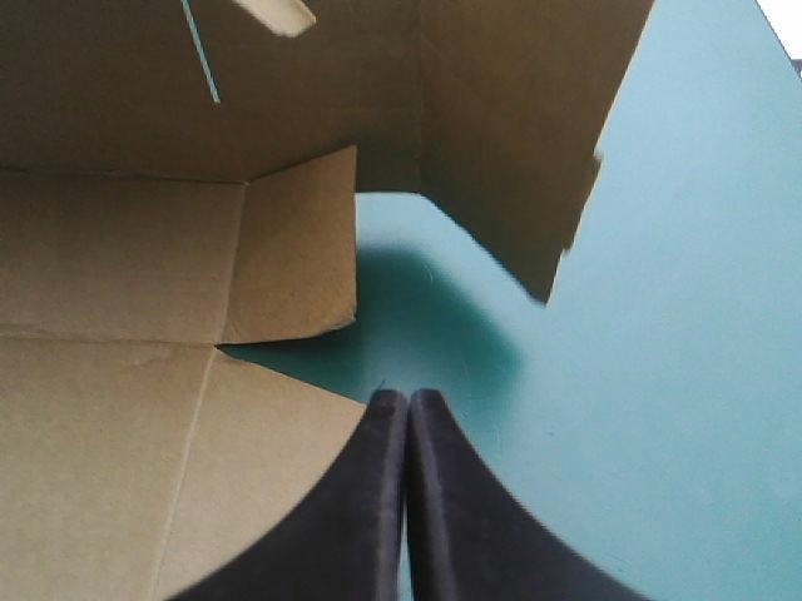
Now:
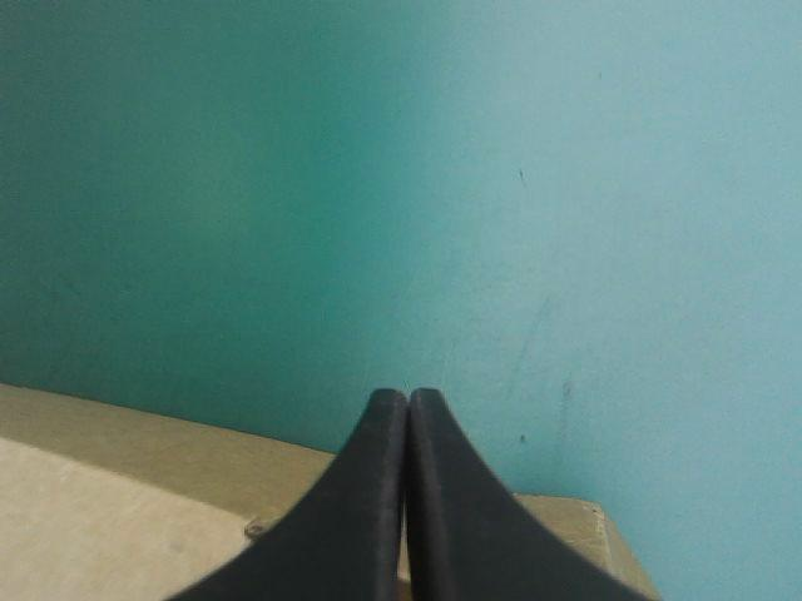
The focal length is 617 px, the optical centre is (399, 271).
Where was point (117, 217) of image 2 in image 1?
out of view
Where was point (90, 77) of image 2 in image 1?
out of view
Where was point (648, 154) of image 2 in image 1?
out of view
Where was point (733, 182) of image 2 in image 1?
out of view
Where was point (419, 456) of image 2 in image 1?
on the gripper
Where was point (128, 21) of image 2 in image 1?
out of view
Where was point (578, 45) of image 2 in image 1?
out of view
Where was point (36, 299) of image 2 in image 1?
out of view
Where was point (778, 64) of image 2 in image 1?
out of view
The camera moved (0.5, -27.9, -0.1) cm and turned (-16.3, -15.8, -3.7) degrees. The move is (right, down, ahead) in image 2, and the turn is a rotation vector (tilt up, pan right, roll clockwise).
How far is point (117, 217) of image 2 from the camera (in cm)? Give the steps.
In image 1: out of view, so can't triangulate
Depth ≈ 46.8 cm
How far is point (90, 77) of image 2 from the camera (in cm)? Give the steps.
In image 1: out of view, so can't triangulate
Depth ≈ 51.7 cm
